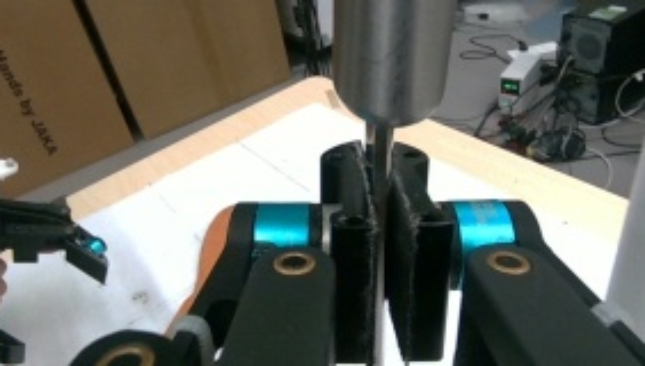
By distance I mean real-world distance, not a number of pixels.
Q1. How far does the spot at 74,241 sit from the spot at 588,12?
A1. 1.7m

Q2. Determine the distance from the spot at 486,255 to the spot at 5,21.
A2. 2.0m

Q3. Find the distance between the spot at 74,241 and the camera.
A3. 0.4m

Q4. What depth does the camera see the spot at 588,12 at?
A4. 1.6m

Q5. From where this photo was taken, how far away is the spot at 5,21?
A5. 1.7m

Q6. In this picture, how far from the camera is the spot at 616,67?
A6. 1.6m

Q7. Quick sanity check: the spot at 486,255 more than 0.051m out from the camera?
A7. yes

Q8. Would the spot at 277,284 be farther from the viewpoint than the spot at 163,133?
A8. no

